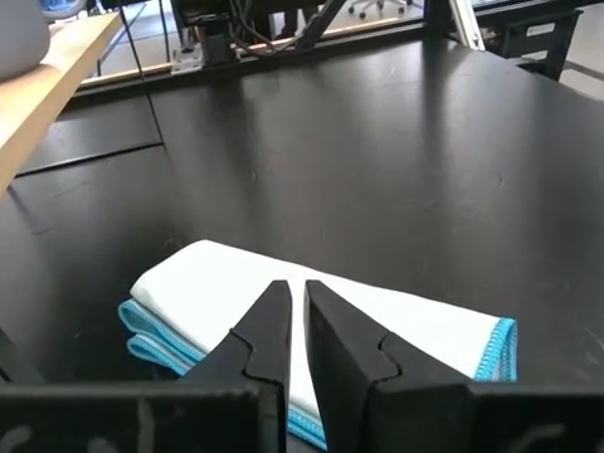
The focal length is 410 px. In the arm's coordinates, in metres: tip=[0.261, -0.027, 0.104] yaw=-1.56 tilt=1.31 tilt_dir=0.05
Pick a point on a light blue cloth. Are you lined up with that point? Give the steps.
Light blue cloth: at (157, 345)
Where the gripper would land, going straight down: below the image
Offset right in the image ≈ -0.084 m
Offset up in the image ≈ 0.074 m
Image right, in the arm's axes = (cos(yaw), sin(yaw)) = (cos(-1.56), sin(-1.56)) = (0.011, -1.000)
Image up, in the arm's axes = (-sin(yaw), cos(yaw)) = (1.000, 0.011)
Move = offset right × image right + offset up × image up = -0.084 × (0.011, -1.000) + 0.074 × (1.000, 0.011) = (0.073, 0.085) m
Target = tip + move = (0.261, -0.027) + (0.073, 0.085) = (0.334, 0.058) m
Length of the move = √(0.073² + 0.085²) = 0.112 m
Lined up (within 0.02 m)? 0.112 ≥ 0.02, so no
